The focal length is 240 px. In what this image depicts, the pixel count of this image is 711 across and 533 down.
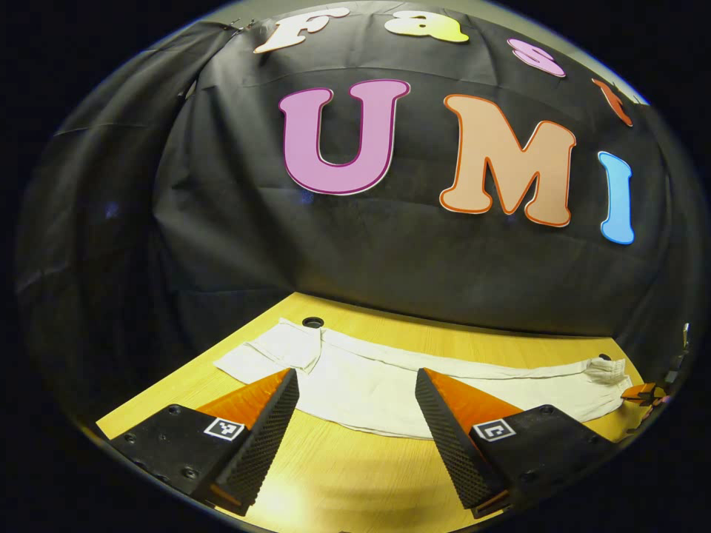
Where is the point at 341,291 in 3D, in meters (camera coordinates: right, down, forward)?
(-0.036, 0.073, 0.608)

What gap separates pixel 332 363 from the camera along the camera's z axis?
0.41m

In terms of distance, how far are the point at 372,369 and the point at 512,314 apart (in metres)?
0.37

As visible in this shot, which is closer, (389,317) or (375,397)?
(375,397)

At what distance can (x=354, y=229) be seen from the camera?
512 millimetres

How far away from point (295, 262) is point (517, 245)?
0.53 metres

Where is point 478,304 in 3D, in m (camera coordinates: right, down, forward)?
(0.290, 0.101, 0.498)

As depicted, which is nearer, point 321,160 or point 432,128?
point 432,128

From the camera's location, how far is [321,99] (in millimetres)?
388

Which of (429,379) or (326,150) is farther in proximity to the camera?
(326,150)

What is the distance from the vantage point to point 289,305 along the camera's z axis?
632 mm

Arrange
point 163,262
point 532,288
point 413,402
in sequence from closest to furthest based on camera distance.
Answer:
point 413,402 → point 532,288 → point 163,262

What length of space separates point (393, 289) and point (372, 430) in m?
0.36

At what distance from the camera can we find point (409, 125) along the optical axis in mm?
370

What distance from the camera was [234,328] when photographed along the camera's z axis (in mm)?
675

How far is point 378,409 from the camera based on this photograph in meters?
0.31

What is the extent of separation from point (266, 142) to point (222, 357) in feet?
1.84

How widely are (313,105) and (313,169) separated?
17.7cm

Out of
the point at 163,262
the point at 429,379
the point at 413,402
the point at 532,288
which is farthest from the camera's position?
the point at 163,262

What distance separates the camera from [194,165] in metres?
0.49

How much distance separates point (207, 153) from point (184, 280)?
0.43m

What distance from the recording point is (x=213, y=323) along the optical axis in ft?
2.15

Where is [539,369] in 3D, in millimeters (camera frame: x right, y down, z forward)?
(397, 250, 350)
